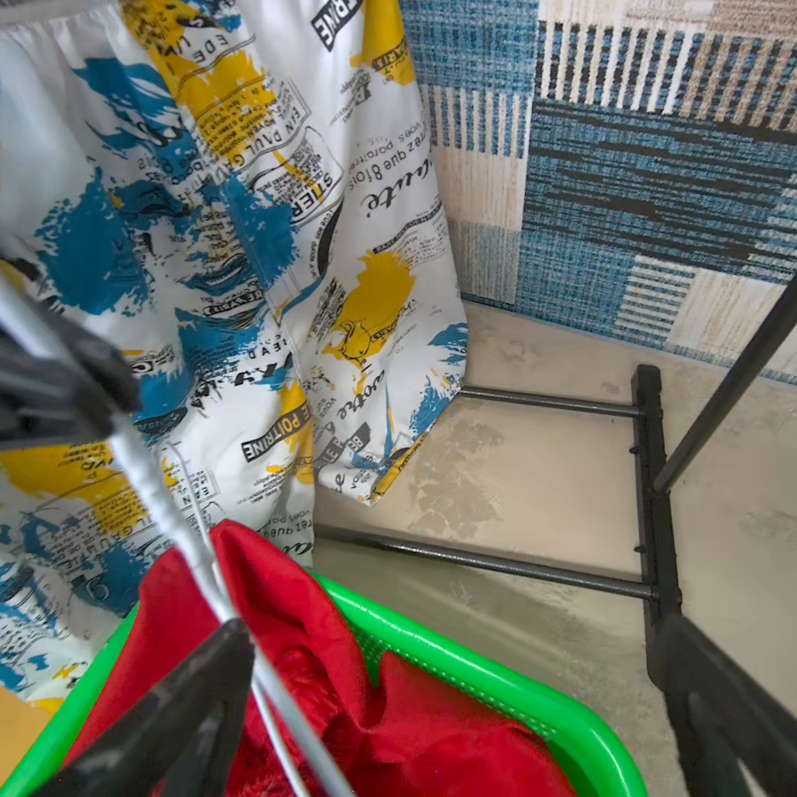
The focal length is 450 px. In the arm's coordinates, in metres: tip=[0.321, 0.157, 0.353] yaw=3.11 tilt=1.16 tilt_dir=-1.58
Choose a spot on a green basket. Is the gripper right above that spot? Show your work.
Green basket: pixel (592, 756)
Going straight down, the gripper lands at: (472, 751)
Offset right in the picture ~ 0.075 m
Offset up in the picture ~ -0.003 m
Picture right, in the arm's axes = (cos(yaw), sin(yaw)) = (cos(3.11), sin(3.11)) = (-1.000, 0.032)
Picture up, in the arm's axes = (-sin(yaw), cos(yaw)) = (-0.032, -1.000)
Move = offset right * picture right + offset up * picture up = 0.075 * (-1.000, 0.032) + (-0.003) * (-0.032, -1.000) = (-0.075, 0.005) m
New position = tip + move = (0.321, 0.157) + (-0.075, 0.005) = (0.246, 0.162) m
Distance to move = sqrt((-0.075)**2 + 0.005**2) = 0.075 m
Lined up (within 0.02 m)? 0.075 >= 0.02, so no
